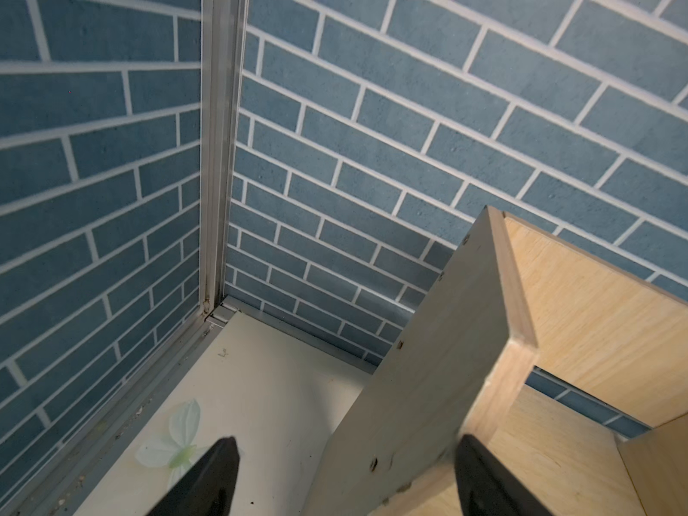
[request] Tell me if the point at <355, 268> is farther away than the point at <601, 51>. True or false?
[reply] True.
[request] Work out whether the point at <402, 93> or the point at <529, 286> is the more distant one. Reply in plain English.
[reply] Looks like the point at <402, 93>.
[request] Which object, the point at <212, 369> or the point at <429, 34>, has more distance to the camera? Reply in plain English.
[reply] The farther one is the point at <212, 369>.
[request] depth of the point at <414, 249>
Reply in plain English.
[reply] I'd say 417 millimetres.
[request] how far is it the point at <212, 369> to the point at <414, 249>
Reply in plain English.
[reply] That's roughly 347 millimetres.
